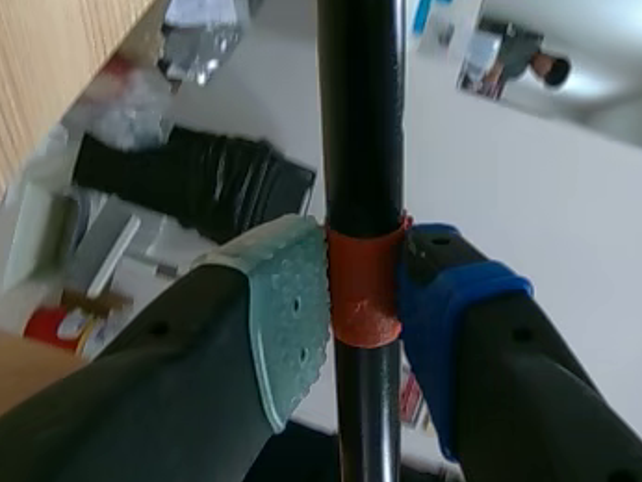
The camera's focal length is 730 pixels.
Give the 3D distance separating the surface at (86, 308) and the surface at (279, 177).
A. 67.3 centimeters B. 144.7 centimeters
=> A. 67.3 centimeters
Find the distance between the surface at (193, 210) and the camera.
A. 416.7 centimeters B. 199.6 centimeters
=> B. 199.6 centimeters
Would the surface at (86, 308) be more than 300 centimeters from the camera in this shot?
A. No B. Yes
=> A. No
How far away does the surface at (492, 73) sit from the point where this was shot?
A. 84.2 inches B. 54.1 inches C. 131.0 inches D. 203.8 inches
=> A. 84.2 inches
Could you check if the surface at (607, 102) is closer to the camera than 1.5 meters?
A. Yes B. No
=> B. No
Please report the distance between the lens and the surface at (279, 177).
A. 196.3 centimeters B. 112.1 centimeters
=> A. 196.3 centimeters
